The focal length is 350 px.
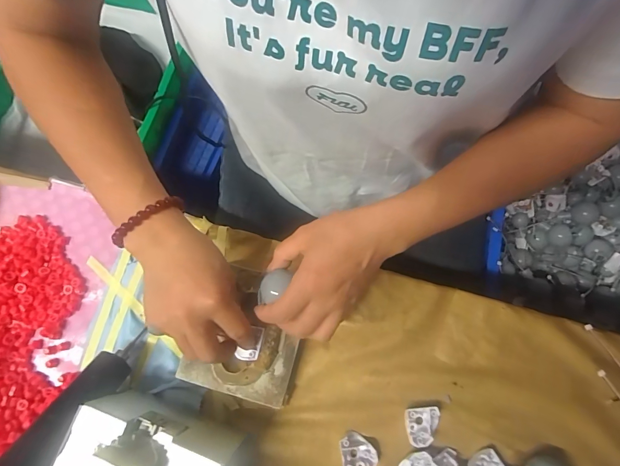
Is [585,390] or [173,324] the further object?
[585,390]

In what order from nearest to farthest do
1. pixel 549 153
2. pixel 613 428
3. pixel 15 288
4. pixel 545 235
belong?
pixel 549 153
pixel 613 428
pixel 15 288
pixel 545 235

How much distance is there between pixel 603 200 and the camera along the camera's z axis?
0.517 metres

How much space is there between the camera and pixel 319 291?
264 mm

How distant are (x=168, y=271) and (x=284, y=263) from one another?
3.62 inches

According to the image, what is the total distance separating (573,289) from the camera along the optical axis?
0.547 m

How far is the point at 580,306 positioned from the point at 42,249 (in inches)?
29.36

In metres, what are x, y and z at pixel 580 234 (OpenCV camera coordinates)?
(0.420, 0.002, 0.527)

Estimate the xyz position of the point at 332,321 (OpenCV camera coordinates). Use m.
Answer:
(0.019, 0.072, 0.279)

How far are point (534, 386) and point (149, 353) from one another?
0.386 metres

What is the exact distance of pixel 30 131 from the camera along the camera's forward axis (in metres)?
0.798

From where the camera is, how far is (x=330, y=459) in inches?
12.55

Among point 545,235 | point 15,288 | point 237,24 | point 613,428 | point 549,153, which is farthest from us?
point 545,235

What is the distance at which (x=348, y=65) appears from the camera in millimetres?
200

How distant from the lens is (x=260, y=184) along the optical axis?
1.452ft

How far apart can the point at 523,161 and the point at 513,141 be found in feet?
0.057

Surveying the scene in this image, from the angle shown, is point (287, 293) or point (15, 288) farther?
point (15, 288)

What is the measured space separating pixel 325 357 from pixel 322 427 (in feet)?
0.207

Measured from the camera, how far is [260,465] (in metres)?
0.321

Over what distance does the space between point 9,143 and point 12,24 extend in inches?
26.35

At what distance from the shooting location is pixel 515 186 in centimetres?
26.8

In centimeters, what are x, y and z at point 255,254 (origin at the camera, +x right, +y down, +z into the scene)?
(-5.8, 2.3, 37.0)

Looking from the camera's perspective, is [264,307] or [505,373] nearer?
[264,307]
